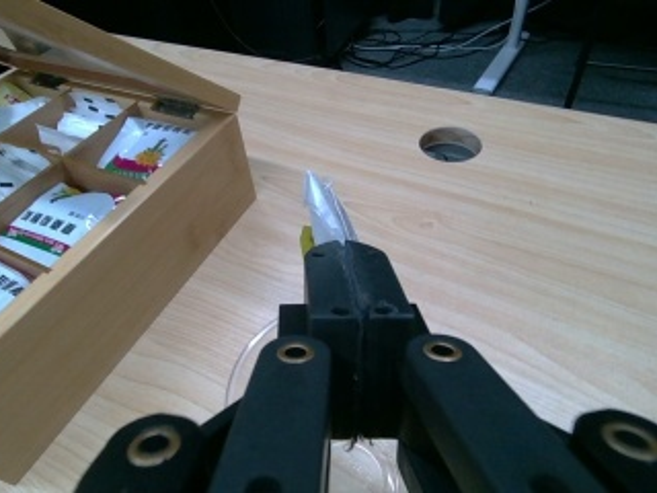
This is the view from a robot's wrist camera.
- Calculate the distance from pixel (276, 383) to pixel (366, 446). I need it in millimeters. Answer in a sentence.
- Going straight from pixel (276, 383) to pixel (366, 446) covers 172 mm.
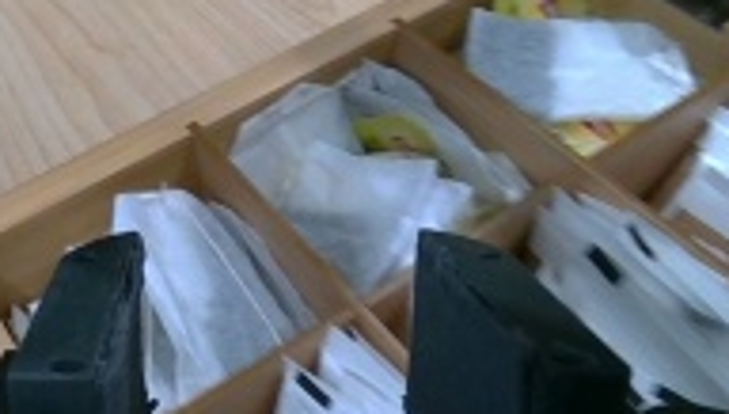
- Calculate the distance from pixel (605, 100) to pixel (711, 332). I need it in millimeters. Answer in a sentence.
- Going straight from pixel (605, 100) to pixel (711, 332) covers 81 mm.
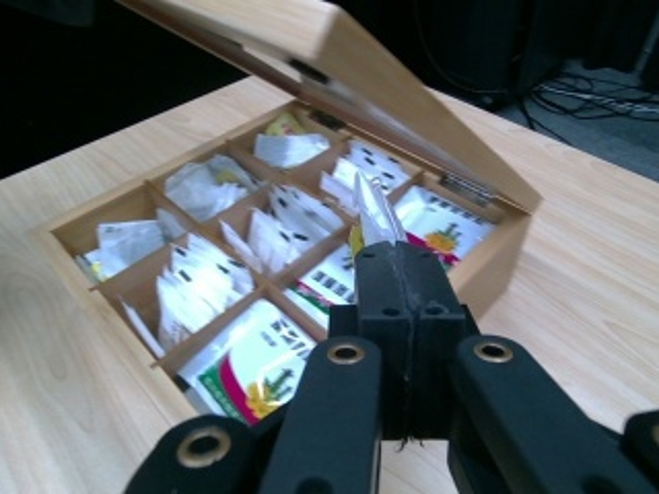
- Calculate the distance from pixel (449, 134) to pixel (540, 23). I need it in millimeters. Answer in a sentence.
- Going straight from pixel (449, 134) to pixel (540, 23) covers 1722 mm.
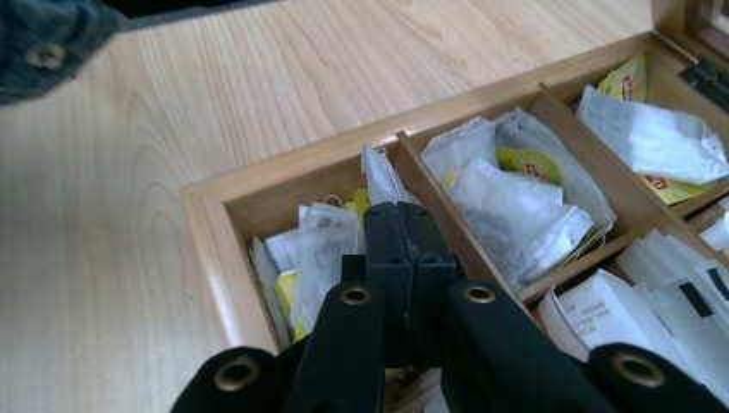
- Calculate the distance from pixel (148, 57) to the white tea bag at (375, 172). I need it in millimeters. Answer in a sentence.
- Going straight from pixel (148, 57) to the white tea bag at (375, 172) covers 240 mm.
